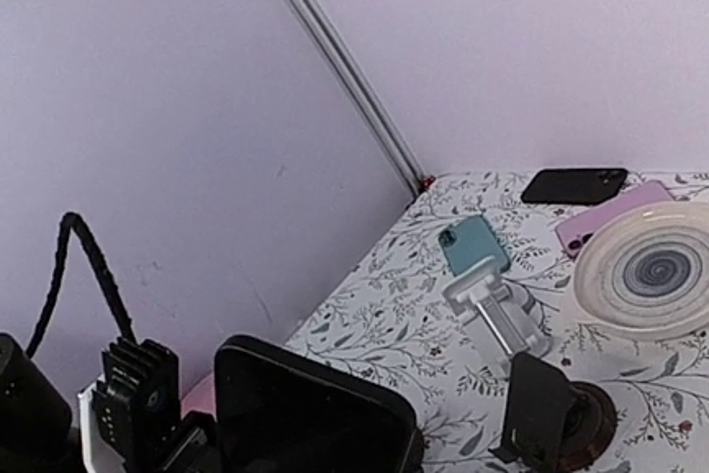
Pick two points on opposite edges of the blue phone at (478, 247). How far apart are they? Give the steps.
Actual size ≈ 7.4 cm
Endpoints: (447, 262), (497, 239)
Size in the image = √((497 - 447)² + (262 - 239)²) = 55 px
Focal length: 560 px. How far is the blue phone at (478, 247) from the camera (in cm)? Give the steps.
Distance from the camera = focal length × actual size / size in the image = 560 × 7.4 / 55 = 75.3 cm
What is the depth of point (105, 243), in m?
0.720
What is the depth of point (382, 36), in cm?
80.5
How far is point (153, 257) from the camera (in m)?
0.763
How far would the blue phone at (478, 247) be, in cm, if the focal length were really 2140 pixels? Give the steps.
Distance from the camera = focal length × actual size / size in the image = 2140 × 7.4 / 55 = 287.9 cm
